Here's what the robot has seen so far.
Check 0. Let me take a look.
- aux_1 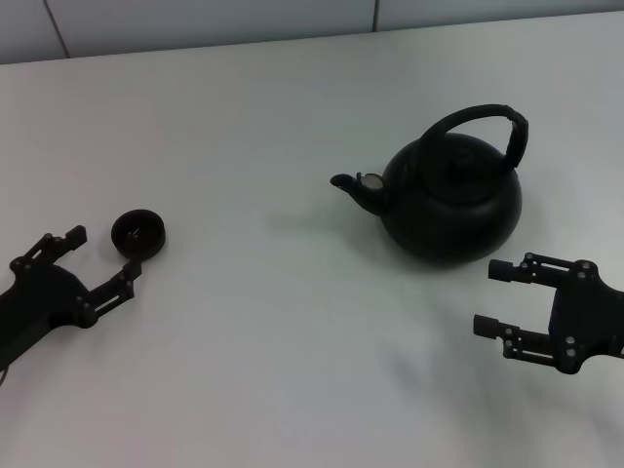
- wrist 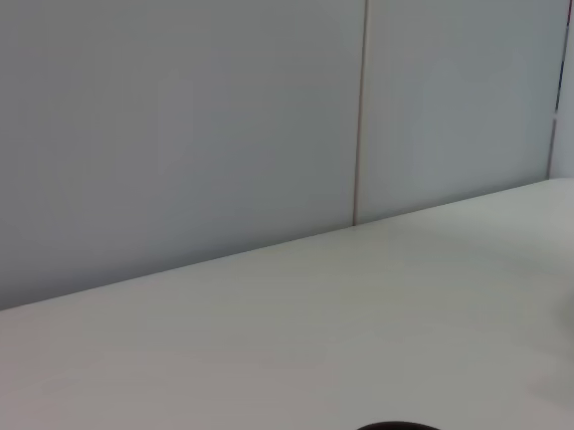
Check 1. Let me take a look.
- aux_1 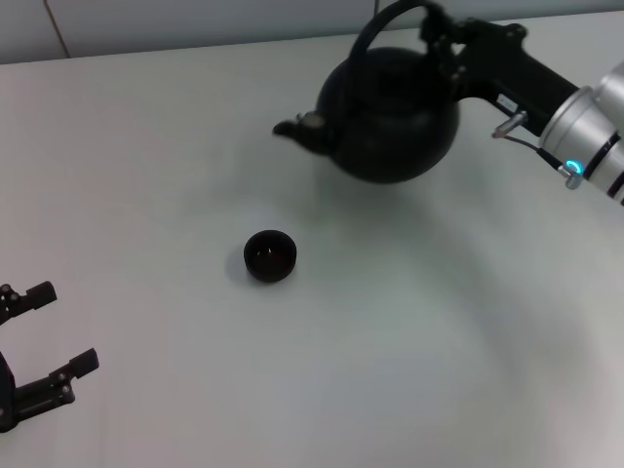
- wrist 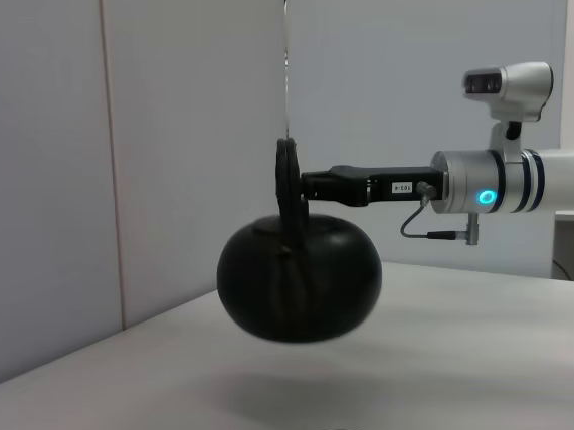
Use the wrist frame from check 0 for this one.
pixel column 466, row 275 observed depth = 490 millimetres.
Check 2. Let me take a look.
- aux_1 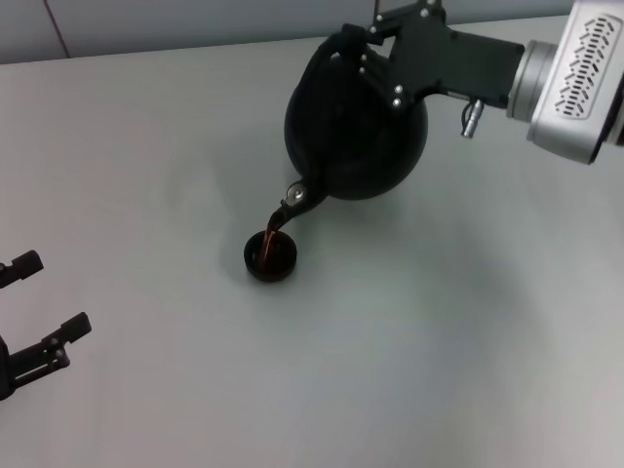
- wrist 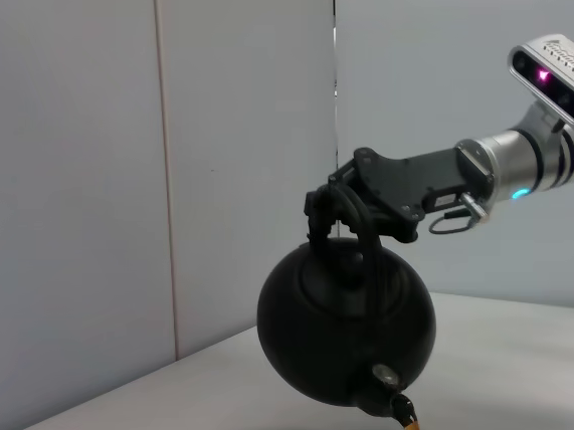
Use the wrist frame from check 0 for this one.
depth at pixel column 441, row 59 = 676 millimetres.
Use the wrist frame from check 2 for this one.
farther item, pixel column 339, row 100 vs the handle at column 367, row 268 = Pixel column 339, row 100.
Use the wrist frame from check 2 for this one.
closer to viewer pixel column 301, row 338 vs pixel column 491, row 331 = Pixel column 301, row 338.
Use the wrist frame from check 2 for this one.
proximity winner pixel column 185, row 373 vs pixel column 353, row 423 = Pixel column 353, row 423.
